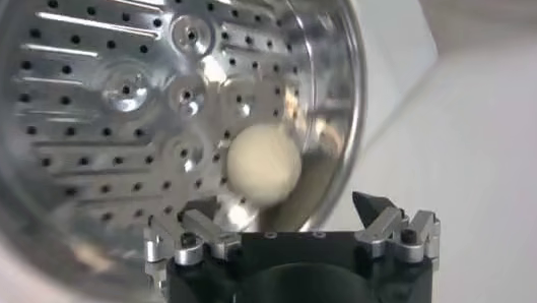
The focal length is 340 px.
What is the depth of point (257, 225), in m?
0.331
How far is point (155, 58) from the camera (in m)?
0.279
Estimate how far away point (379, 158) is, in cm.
60.2
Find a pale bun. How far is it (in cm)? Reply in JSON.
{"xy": [264, 164], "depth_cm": 30.0}
